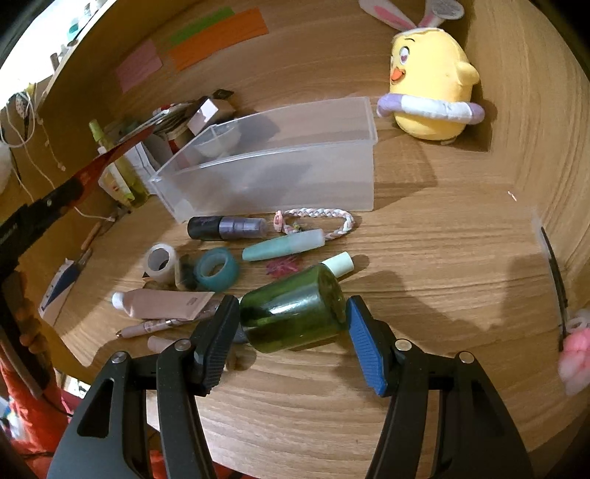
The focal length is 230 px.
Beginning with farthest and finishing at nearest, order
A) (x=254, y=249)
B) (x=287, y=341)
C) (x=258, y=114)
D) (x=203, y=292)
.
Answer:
1. (x=258, y=114)
2. (x=254, y=249)
3. (x=203, y=292)
4. (x=287, y=341)

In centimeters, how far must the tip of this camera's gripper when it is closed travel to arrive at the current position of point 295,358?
3.8

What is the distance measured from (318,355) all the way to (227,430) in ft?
0.268

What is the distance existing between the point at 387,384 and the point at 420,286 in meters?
0.103

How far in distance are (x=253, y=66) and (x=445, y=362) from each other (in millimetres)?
481

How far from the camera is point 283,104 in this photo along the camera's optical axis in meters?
0.383

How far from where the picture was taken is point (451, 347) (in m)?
0.106

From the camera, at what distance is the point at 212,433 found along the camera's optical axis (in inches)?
4.21

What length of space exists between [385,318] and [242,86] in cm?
45.3

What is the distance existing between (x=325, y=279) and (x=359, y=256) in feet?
0.222

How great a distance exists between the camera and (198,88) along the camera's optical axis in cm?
36.9

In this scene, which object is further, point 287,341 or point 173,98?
point 173,98

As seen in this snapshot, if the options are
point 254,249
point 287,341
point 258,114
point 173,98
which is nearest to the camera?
point 287,341

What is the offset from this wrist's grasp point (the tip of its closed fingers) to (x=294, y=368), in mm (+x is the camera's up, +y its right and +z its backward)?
(-42, 2, -1)

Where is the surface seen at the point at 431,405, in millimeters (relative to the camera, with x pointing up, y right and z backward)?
(-92, 81, -87)

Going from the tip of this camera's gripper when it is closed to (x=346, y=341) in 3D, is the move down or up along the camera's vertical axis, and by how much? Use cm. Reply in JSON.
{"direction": "down", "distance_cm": 2.5}

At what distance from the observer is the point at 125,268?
0.267 m

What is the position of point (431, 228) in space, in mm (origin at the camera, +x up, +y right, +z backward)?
(14, 123, -171)

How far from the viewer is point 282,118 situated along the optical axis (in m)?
0.298

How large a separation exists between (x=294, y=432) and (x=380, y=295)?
4.21 inches

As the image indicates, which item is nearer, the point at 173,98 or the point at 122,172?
the point at 122,172

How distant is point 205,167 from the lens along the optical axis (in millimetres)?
205

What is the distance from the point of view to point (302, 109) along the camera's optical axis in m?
0.280

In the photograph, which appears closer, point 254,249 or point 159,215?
point 254,249

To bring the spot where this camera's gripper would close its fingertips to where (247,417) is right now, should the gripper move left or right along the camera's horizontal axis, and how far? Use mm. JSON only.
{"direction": "left", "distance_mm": 28}

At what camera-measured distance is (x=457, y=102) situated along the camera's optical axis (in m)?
0.173

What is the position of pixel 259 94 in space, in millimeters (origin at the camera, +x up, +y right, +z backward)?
(295, -60, -372)
